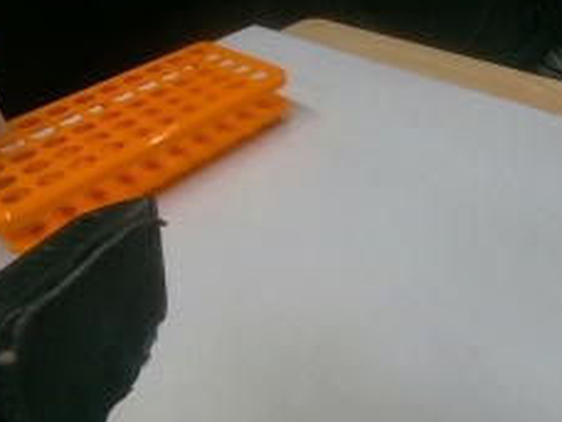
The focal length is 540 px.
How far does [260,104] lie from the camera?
46.6cm

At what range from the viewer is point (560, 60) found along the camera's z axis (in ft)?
5.781

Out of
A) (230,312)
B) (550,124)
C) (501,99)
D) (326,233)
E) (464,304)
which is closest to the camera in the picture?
(464,304)

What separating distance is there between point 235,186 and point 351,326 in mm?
164

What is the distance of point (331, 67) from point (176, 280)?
0.302 metres

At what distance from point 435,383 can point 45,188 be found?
0.268 metres

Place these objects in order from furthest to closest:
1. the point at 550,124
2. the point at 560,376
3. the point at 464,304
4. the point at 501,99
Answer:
the point at 501,99 → the point at 550,124 → the point at 464,304 → the point at 560,376

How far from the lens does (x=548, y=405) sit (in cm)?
23.9

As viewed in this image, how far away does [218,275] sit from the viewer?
34.8 centimetres

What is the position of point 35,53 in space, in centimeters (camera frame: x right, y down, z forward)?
(-44.6, -29.4, 106.2)

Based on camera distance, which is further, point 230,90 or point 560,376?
point 230,90

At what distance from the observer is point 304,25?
70.2 cm

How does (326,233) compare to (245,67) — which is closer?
(326,233)

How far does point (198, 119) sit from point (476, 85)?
0.282 meters

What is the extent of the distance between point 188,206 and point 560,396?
27.7cm

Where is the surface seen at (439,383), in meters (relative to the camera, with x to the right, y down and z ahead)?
(0.079, 0.086, 0.260)

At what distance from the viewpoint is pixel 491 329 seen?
27.7cm

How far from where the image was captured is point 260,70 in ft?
1.526

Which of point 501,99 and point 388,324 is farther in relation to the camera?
point 501,99

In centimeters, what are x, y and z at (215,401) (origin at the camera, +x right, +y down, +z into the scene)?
(-3.1, 9.5, 28.0)

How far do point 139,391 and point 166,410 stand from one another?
0.070 ft

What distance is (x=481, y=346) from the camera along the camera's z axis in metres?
0.271

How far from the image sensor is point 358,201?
1.248 feet
